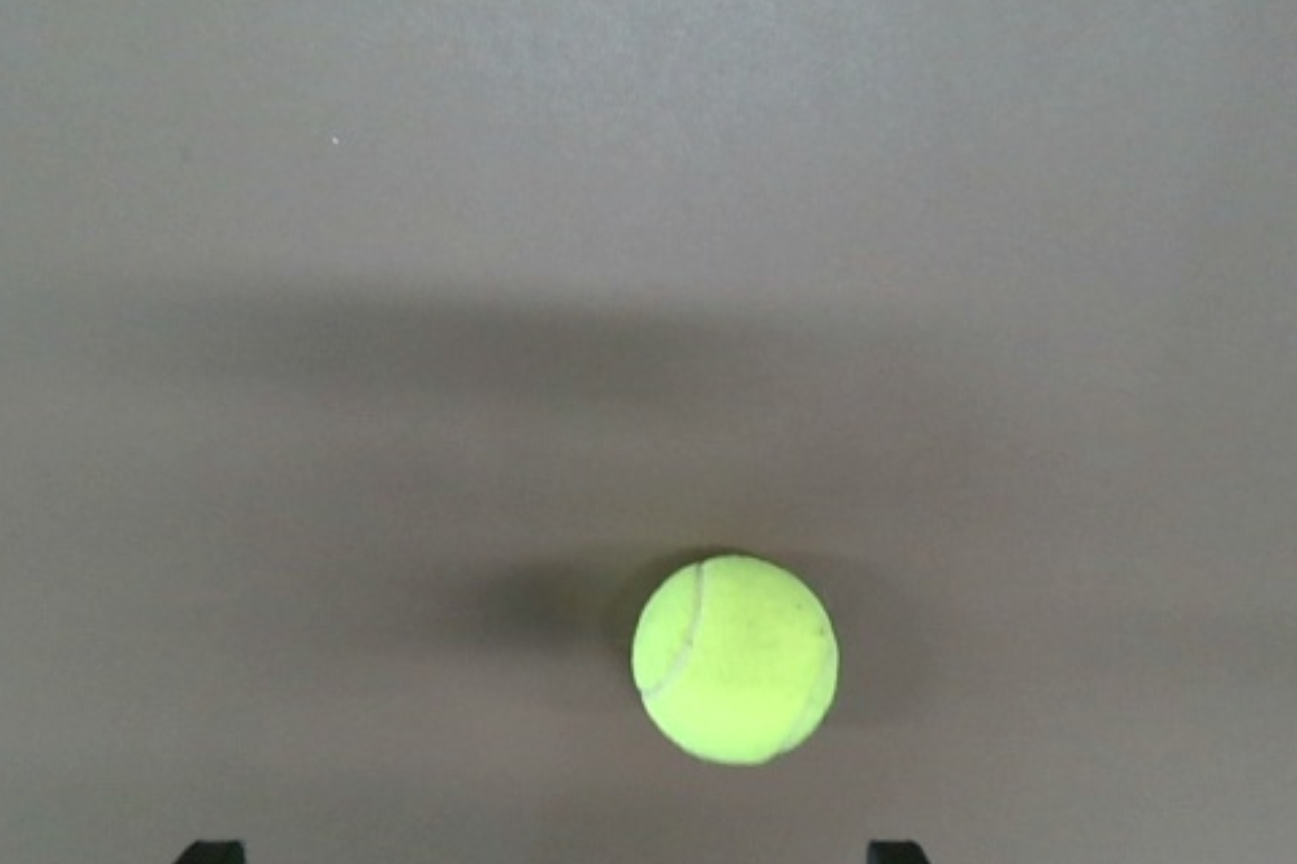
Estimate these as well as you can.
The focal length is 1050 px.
Q: Is the breadth of the ball smaller than 3cm? Answer yes or no.
A: no
Q: Find the depth of the ball.
A: around 31.8cm
